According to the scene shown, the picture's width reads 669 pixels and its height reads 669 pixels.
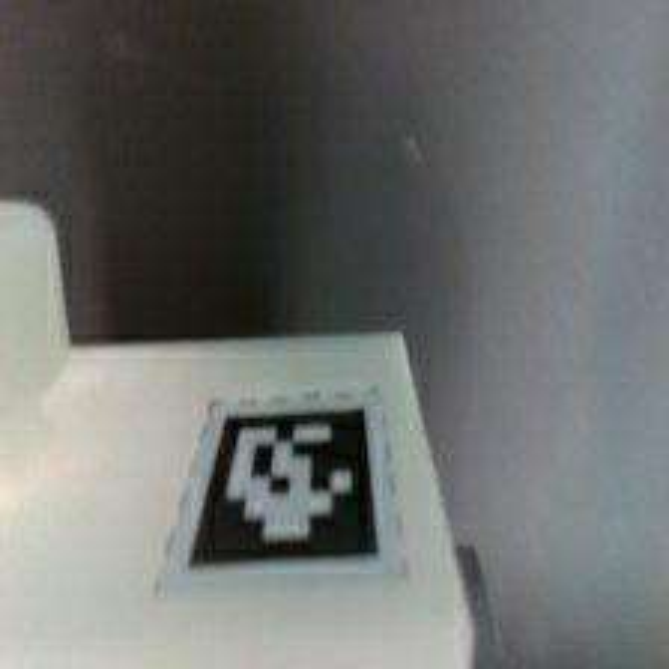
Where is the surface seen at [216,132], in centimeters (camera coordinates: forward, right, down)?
(10.9, -2.8, -2.5)

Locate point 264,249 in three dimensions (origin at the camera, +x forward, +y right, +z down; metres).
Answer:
(0.114, -0.018, -0.011)

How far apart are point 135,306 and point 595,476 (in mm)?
124

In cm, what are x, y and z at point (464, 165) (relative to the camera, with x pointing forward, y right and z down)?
(11.3, 3.0, -2.2)

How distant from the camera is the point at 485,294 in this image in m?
0.119

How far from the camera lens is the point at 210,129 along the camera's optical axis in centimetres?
10.9

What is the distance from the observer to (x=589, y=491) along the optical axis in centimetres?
13.1

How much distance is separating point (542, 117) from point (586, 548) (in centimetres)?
7.0

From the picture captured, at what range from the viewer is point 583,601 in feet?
0.451

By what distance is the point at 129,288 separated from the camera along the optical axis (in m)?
0.115

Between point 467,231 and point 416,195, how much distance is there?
1.4 cm

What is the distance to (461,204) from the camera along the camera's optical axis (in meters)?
0.114

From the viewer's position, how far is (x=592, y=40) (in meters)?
0.109

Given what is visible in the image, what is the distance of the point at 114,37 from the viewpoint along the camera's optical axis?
0.105 meters

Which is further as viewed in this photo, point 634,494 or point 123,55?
point 634,494

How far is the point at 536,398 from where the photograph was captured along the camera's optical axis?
0.125 metres

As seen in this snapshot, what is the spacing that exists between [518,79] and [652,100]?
3.3 centimetres

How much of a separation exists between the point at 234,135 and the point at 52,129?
4.1 cm

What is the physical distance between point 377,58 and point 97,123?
0.064 meters
